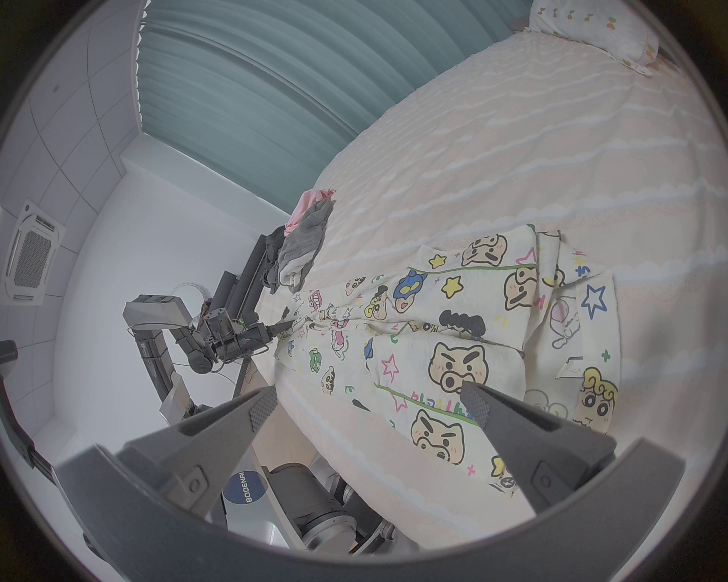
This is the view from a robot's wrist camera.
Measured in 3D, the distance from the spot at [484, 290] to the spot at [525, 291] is 1.4 inches.
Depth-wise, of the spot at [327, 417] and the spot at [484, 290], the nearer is the spot at [484, 290].
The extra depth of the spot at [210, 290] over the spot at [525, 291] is 79.5 inches.
